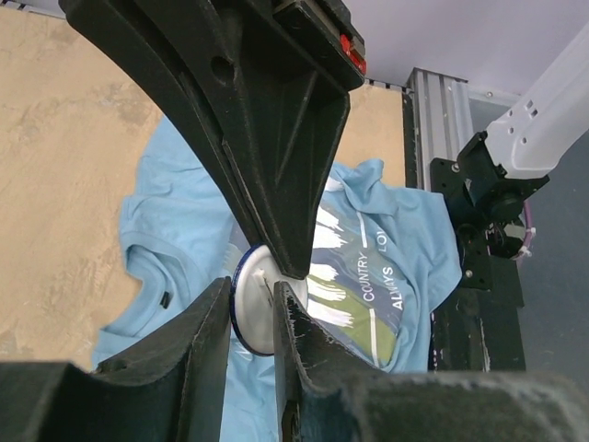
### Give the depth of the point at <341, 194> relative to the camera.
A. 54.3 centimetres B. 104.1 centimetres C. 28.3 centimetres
A.

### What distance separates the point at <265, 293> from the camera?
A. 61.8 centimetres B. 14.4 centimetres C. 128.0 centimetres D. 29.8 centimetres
B.

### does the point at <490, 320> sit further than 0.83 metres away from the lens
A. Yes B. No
B.

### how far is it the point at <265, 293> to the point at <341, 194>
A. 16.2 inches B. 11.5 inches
A.

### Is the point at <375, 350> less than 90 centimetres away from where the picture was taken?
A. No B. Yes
B.

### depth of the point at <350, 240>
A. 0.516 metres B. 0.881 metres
A.

